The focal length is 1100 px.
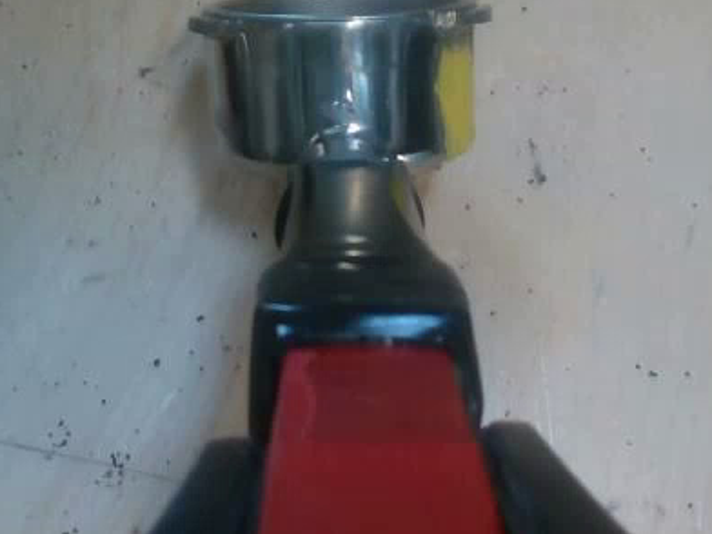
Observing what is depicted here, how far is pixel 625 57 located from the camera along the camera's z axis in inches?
11.47

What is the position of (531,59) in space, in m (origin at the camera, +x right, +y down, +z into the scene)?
(0.045, -0.054, 0.287)

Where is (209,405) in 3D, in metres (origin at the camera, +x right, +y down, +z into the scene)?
(-0.033, 0.032, 0.251)

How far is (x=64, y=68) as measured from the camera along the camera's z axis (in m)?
0.270

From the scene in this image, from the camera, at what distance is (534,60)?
0.944 feet

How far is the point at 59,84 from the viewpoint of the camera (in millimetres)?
269

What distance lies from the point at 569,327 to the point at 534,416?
0.94 inches

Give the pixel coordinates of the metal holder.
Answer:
(338, 77)

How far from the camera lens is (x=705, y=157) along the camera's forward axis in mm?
286

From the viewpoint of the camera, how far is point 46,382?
9.75 inches

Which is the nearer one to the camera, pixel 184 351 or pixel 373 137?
pixel 373 137

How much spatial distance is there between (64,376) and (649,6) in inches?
7.02

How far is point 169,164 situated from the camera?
0.267 metres

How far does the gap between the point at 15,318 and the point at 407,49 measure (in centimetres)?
11.8

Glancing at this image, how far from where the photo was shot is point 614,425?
26.2 cm

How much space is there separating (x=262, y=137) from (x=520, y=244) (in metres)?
0.099

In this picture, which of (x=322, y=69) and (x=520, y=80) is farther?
(x=520, y=80)
